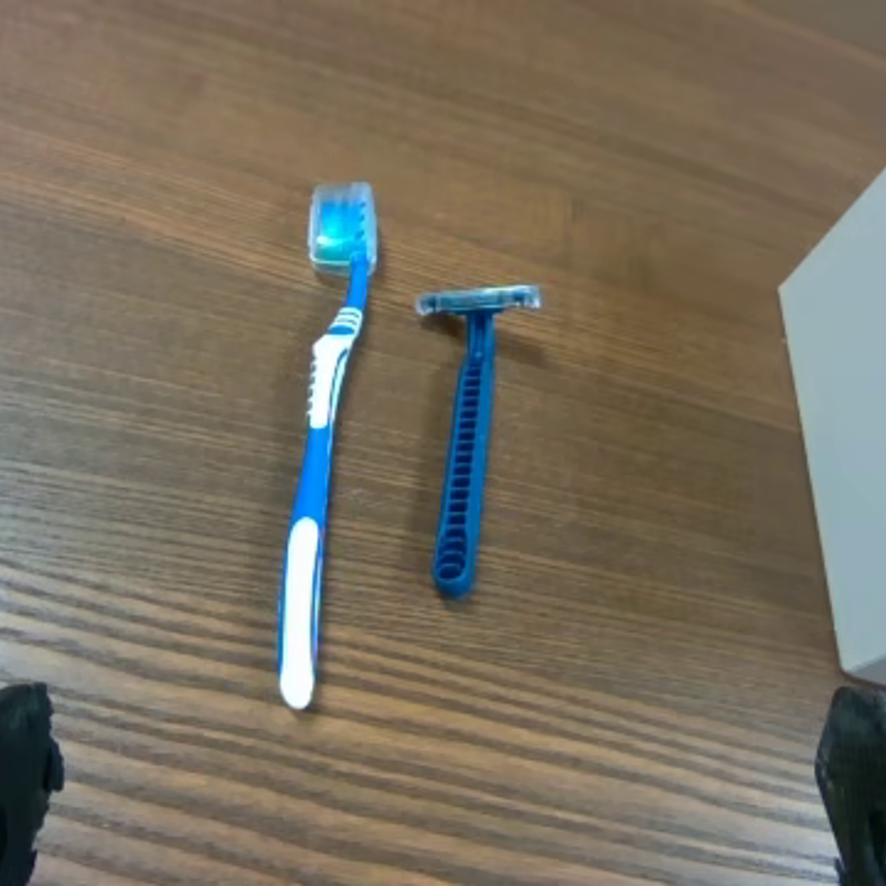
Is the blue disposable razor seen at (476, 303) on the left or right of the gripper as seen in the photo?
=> right
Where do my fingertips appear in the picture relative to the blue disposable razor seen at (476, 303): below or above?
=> below
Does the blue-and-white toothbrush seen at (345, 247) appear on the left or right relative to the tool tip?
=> left
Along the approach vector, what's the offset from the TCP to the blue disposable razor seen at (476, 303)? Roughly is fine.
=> ~8 in
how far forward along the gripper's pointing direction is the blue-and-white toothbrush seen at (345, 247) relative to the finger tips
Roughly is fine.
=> ~8 in
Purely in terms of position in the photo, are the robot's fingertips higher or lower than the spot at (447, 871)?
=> higher
